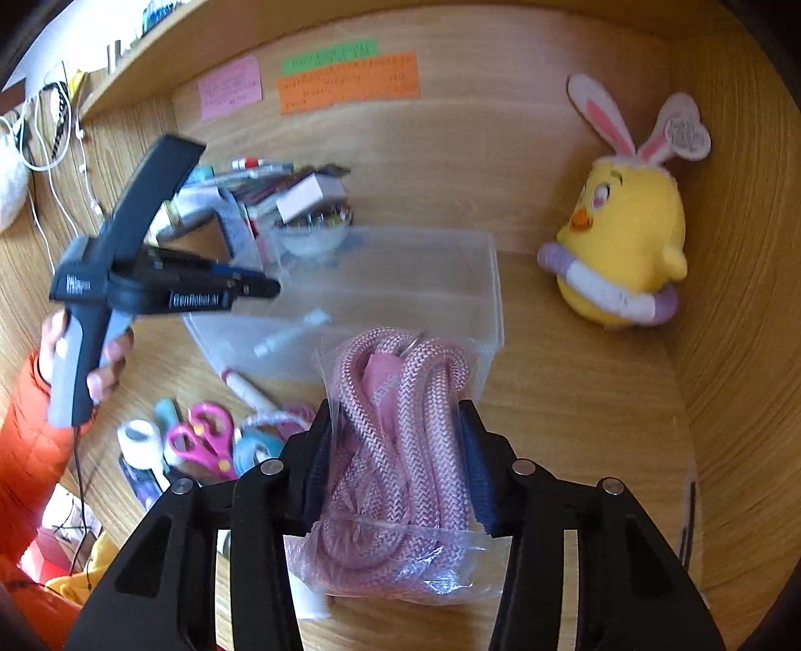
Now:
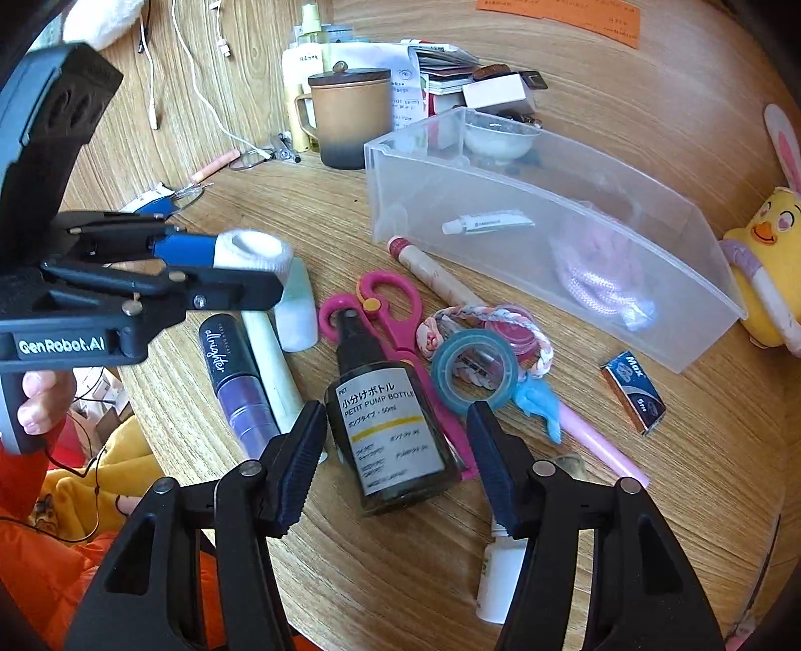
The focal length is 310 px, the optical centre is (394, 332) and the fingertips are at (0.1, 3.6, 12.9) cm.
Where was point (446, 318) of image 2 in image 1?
[247, 428]
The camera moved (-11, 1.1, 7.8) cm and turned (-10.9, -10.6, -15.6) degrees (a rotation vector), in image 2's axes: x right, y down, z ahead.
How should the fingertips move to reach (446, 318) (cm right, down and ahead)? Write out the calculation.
In image 1: (247, 428)
Lens distortion: too large to triangulate
Depth ≈ 16.2 cm
Right of the camera = (x - centre x) · depth / focal length = (446 - 394) · 16.2 / 310 = 2.7 cm
Down from the camera = (y - centre y) · depth / focal length = (318 - 332) · 16.2 / 310 = -0.7 cm
Offset = (right, down, depth) - fingertips = (2.7, -0.7, 16.2) - (0.1, 3.6, 12.9) = (2.6, -4.3, 3.3) cm
Between the fingers? no
